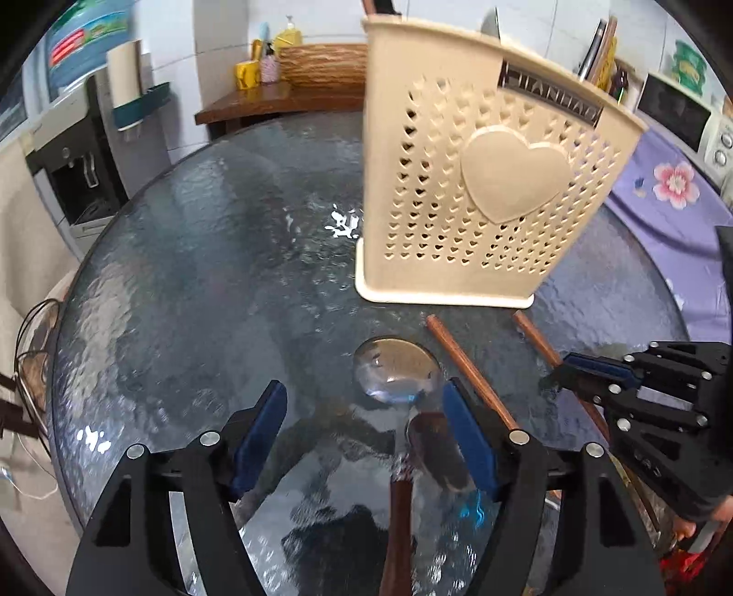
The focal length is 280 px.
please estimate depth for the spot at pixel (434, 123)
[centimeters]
8.7 cm.
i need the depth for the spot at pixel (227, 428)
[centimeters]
7.8 cm.
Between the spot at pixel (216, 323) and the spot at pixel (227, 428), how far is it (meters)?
0.105 m.
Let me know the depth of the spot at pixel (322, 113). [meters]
0.442 m.
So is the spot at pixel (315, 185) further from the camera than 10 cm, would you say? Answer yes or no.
Yes.
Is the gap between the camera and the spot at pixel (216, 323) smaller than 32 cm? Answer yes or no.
Yes.
